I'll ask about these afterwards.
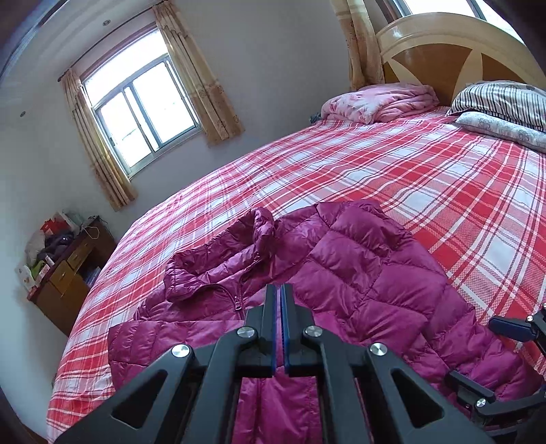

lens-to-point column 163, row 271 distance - 17.6 inches
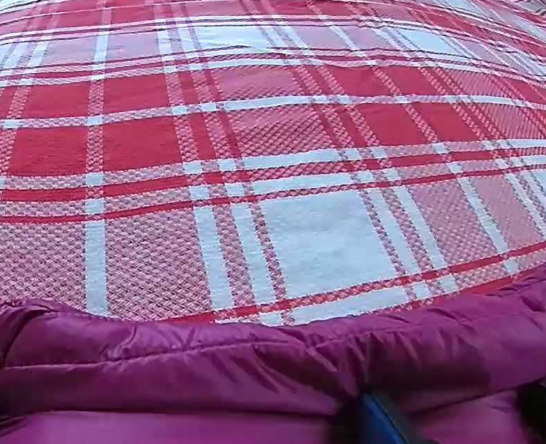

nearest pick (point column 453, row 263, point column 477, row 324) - point column 477, row 324
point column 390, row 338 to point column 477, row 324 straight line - 1.2 inches
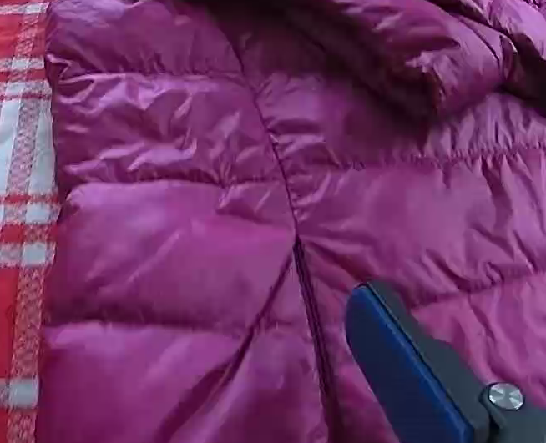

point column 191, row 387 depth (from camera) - 4.4 inches
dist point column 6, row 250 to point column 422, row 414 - 4.5 inches
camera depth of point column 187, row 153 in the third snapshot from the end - 72.5 inches
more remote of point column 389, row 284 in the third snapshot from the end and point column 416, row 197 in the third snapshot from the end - point column 416, row 197 in the third snapshot from the end
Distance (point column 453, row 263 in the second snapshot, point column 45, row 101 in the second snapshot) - 7.7 inches
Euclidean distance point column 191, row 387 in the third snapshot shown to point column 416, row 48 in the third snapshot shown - 5.0 inches
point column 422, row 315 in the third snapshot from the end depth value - 5.4 inches
